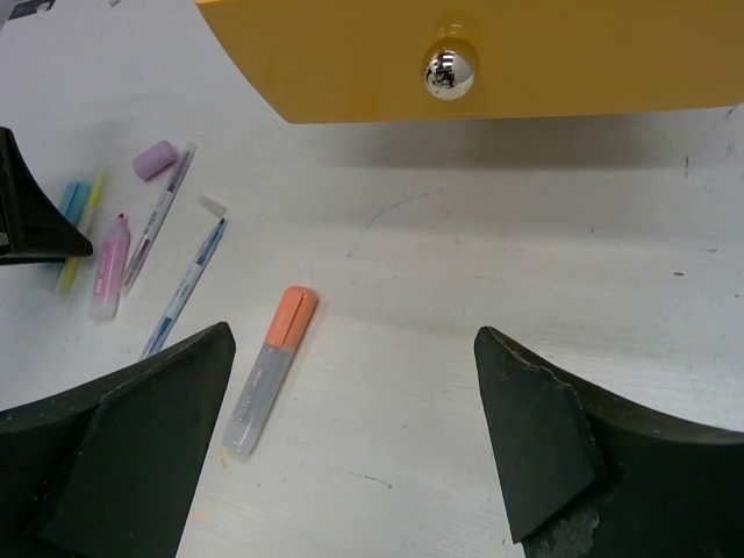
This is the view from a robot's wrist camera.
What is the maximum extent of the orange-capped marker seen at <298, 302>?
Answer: 11.9 centimetres
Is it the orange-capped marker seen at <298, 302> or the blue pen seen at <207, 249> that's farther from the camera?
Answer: The blue pen
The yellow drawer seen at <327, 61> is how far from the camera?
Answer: 20.5 centimetres
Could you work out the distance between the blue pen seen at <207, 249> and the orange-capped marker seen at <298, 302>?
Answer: 11.8 centimetres
